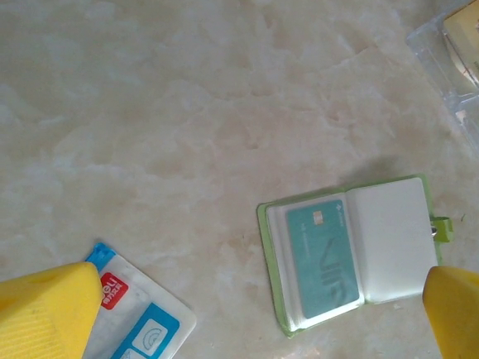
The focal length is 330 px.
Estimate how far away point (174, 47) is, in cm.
24.5
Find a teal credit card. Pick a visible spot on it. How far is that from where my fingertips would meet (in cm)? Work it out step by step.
Where the fingertips would meet: pixel (262, 282), depth ≈ 9.4 cm
Teal credit card: pixel (323, 255), depth ≈ 26.3 cm
Ahead = object depth - fingertip depth = 26.3 - 9.4 = 16.9 cm
Right of the fingertips ≈ 5.1 cm
Down from the fingertips ≈ 4.0 cm
Total distance = √(ahead² + right² + down²) = √(16.9² + 5.1² + 4.0²) = 18.1 cm
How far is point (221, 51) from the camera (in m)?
0.26
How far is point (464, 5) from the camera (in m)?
0.33
